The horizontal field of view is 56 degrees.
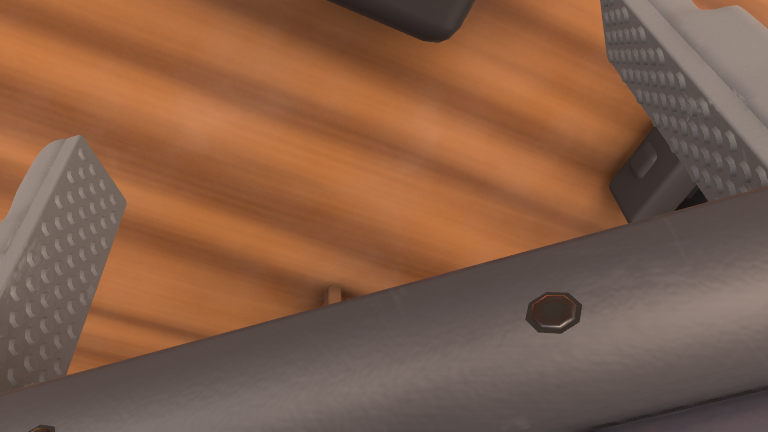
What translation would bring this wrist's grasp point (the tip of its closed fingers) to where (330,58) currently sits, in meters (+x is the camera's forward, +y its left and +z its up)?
(0.166, 0.015, 0.044)

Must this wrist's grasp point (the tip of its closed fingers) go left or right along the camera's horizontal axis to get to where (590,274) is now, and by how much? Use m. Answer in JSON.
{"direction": "right", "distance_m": 0.027}

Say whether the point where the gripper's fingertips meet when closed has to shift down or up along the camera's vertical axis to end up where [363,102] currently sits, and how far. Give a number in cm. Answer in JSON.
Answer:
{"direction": "up", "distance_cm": 2.7}

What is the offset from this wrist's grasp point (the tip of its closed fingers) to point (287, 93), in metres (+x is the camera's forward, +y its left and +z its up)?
(0.175, 0.035, 0.030)

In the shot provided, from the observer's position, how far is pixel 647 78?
0.411 feet

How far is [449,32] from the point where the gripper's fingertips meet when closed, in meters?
0.125

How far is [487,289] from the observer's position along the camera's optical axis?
0.066 m

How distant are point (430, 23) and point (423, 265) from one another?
17.1 centimetres

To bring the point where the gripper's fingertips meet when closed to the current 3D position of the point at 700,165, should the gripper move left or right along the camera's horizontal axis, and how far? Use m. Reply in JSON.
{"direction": "right", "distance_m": 0.058}

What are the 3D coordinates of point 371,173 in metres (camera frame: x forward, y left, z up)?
(0.360, 0.006, 0.021)

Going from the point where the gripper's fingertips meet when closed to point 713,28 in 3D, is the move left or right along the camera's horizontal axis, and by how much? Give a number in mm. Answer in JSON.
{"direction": "right", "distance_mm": 60}

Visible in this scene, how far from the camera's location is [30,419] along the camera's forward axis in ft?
0.235

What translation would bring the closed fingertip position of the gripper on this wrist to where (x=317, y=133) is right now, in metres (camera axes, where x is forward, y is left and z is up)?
(0.190, 0.023, 0.014)

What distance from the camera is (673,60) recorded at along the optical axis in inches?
4.31

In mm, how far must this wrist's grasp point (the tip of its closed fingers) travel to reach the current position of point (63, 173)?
58

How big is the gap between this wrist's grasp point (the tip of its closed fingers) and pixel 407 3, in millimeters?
114

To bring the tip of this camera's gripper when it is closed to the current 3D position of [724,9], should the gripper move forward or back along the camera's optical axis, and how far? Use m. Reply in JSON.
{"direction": "back", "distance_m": 0.039}

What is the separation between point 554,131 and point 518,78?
37 mm

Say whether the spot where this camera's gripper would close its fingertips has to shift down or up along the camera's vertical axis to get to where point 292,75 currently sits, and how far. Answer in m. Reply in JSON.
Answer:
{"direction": "up", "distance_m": 0.037}
